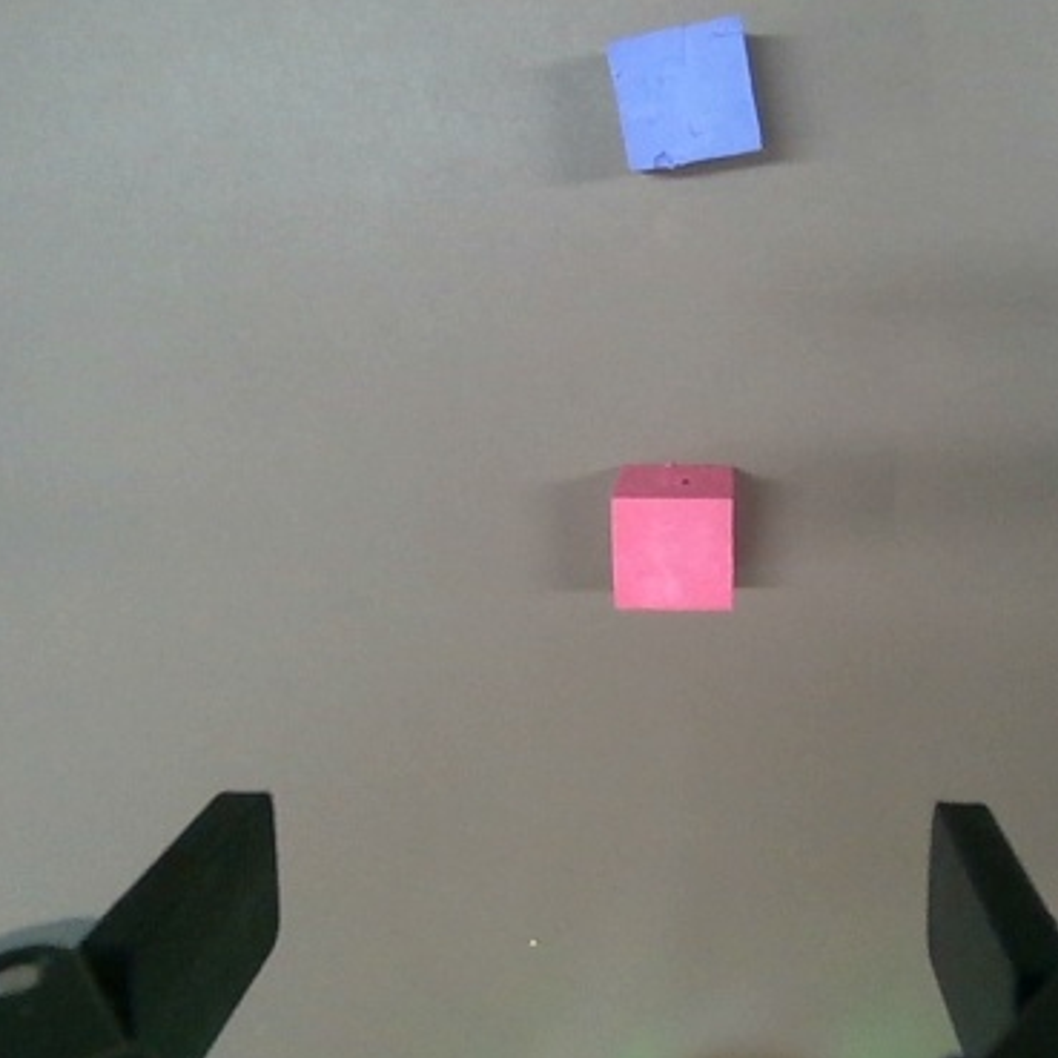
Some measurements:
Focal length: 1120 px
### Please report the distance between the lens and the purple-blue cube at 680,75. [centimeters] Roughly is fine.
50 cm or so.

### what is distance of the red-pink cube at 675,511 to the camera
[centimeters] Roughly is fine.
I'd estimate 55 cm.

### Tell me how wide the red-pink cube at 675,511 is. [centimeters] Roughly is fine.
Close to 6 cm.

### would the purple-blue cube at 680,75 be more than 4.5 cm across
Yes

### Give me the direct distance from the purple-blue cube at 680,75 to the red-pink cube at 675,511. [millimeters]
Roughly 205 mm.

